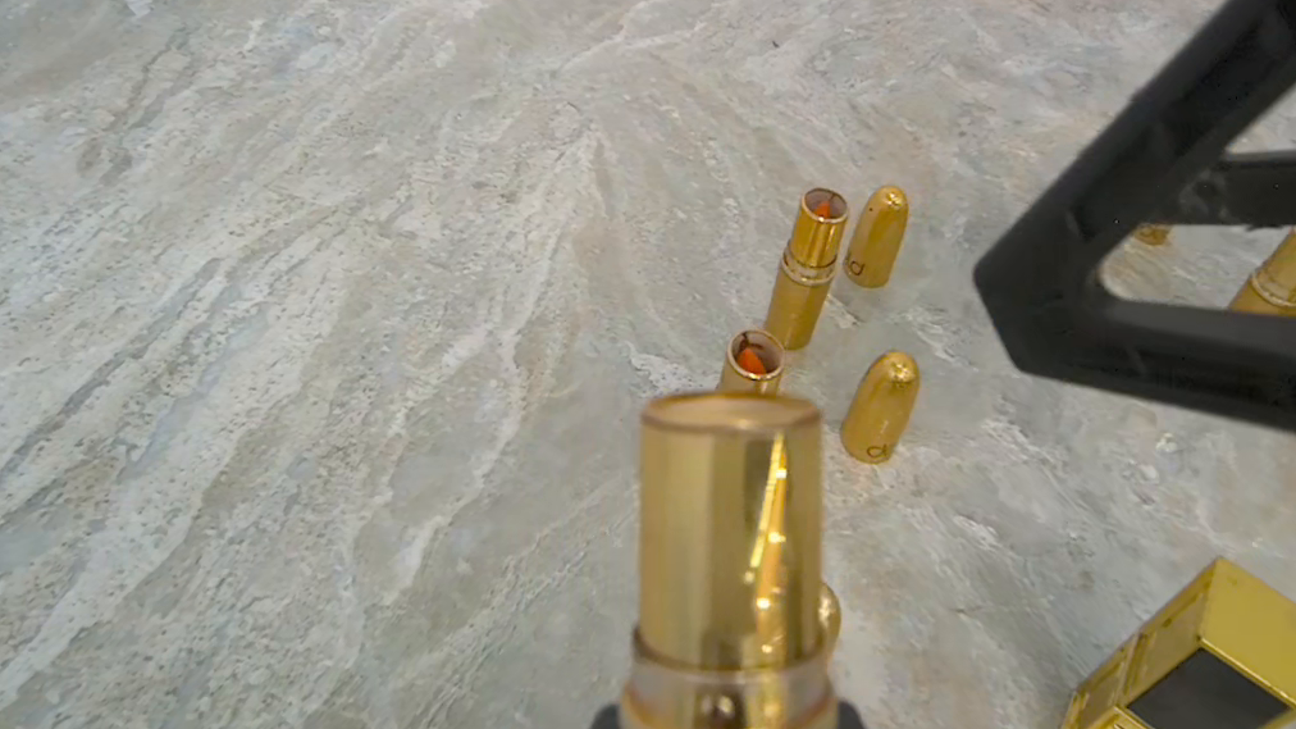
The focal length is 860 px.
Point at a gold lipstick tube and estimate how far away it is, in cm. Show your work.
Position in the image: (724, 711)
Opposite edges: (621, 698), (834, 698)
Size in pixels = 834 - 621 = 213 px
Physical size: about 1.8 cm
Depth = focal length * physical size / size in pixels = 860 * 1.8 / 213 = 7.3 cm
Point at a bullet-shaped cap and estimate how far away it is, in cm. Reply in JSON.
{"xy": [886, 397], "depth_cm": 27.3}
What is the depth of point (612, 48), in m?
0.434
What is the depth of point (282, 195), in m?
0.331
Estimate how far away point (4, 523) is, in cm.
23.3
